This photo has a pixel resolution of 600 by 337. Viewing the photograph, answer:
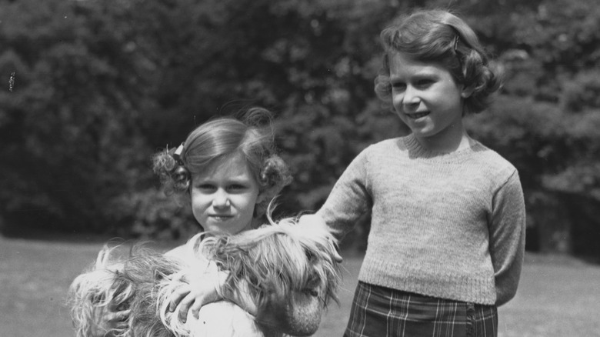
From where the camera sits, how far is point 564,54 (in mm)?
17797

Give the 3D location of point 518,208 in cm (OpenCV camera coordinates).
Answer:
(75, 14, 258)

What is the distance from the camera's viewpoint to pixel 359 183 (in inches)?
107

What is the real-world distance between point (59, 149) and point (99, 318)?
18.3 meters

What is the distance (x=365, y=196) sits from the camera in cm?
274

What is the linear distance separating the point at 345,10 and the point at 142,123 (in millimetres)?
6781

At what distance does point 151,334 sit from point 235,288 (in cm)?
29

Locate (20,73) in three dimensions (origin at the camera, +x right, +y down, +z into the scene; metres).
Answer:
(-6.77, -2.30, 18.20)

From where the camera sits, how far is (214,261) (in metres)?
2.19

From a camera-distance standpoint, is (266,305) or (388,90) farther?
(388,90)

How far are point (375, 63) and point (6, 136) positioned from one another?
9.54 m

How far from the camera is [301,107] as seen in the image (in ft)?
67.1

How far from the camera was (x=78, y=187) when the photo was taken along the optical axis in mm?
21219

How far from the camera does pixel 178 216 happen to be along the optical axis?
67.5ft

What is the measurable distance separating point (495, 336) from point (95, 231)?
20.8 meters

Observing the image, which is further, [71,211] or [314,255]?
[71,211]

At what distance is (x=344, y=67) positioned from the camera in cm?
2044

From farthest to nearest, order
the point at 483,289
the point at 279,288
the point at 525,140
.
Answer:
the point at 525,140
the point at 483,289
the point at 279,288

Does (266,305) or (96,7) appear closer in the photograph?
(266,305)

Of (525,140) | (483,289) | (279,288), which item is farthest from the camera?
(525,140)

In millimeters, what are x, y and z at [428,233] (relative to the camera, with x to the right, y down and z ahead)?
(436, 220, 2545)

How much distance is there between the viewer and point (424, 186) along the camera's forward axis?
8.48 feet

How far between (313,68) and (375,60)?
8.58 ft
